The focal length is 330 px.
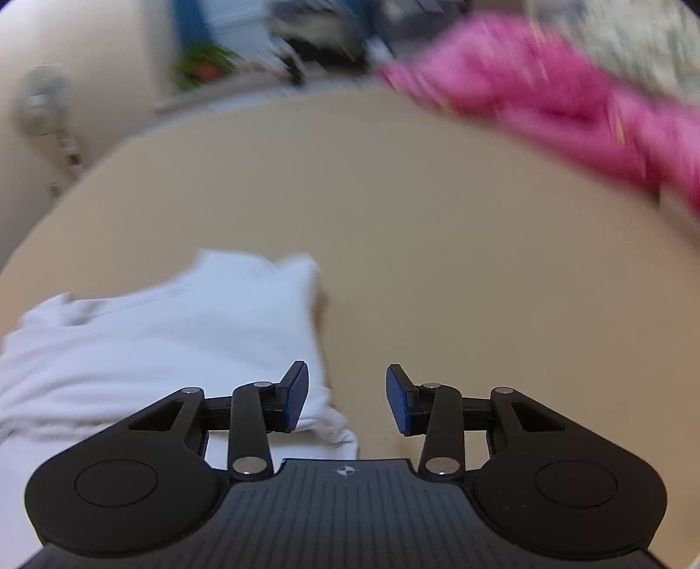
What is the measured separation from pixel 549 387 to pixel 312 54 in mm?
2001

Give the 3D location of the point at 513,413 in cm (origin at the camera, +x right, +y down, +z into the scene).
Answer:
(4.5, 3.2, 7.7)

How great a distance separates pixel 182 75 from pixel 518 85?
6.856 feet

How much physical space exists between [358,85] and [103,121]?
5.312ft

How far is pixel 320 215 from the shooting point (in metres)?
0.43

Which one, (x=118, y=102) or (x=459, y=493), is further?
(x=118, y=102)

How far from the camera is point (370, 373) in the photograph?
255mm

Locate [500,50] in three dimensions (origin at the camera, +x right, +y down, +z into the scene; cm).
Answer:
(43.0, -69.3, 66.0)

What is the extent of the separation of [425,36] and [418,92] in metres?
1.12

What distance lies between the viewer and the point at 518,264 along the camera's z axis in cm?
33.5

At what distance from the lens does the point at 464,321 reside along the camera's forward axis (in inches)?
11.21

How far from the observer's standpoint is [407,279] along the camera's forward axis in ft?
1.08

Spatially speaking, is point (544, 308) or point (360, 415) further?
point (544, 308)

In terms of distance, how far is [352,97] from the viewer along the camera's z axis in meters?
0.98

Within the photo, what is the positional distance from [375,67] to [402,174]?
1531 mm

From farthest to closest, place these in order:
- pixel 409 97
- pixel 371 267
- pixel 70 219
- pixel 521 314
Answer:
pixel 409 97 > pixel 70 219 > pixel 371 267 > pixel 521 314

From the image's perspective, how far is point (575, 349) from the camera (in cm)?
24.8

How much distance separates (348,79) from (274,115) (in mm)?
1007

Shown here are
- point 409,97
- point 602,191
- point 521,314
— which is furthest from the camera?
point 409,97

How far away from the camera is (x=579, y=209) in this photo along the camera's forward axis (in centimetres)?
42.0

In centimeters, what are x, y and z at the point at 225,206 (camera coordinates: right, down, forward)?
(-19.2, -14.0, 47.6)

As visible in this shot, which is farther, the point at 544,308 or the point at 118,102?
the point at 118,102

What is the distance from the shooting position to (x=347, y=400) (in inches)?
9.43
